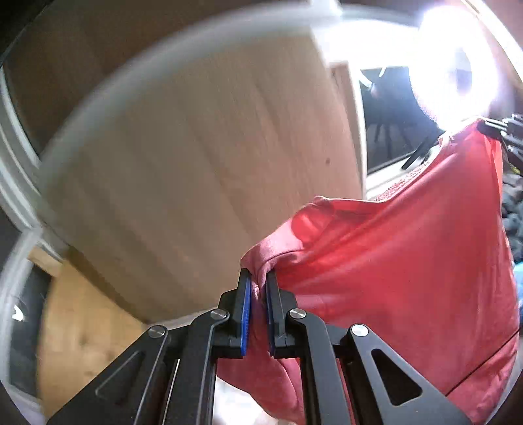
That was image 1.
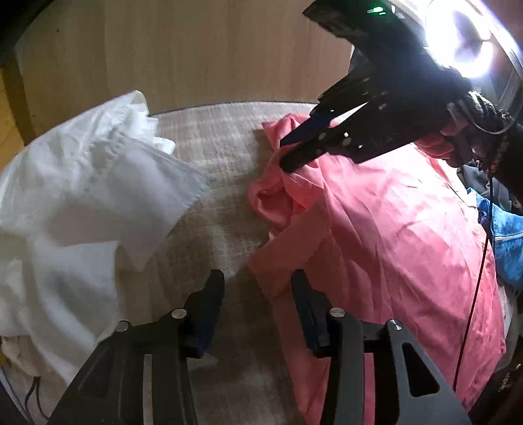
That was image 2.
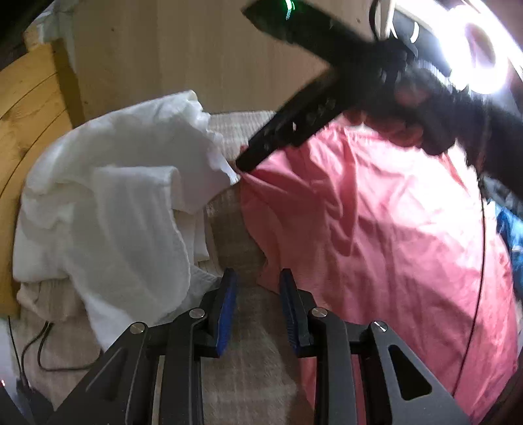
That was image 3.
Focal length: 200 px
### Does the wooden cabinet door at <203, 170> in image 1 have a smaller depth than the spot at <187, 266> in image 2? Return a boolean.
False

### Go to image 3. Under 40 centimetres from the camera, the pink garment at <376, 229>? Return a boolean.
True

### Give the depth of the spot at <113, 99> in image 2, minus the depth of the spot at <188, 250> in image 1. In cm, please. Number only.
-16.2

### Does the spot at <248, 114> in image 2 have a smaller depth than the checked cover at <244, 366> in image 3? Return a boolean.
False

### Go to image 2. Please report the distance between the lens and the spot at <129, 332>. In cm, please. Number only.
6.2

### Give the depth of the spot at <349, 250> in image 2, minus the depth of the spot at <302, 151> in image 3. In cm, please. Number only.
-8.9

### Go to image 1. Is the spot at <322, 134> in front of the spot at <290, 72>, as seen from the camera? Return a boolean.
False

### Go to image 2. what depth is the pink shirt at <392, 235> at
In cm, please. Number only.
16.3

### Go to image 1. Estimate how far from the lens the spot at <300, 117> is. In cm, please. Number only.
25.1

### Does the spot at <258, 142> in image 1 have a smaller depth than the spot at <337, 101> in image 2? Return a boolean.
False

